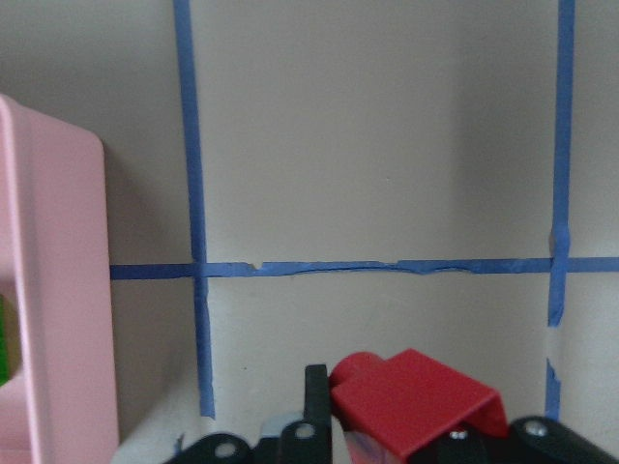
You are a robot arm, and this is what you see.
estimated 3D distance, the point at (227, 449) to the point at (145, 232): 0.22 meters
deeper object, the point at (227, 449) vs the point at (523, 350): The point at (523, 350)
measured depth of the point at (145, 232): 0.29 meters
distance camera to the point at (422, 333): 0.30 meters
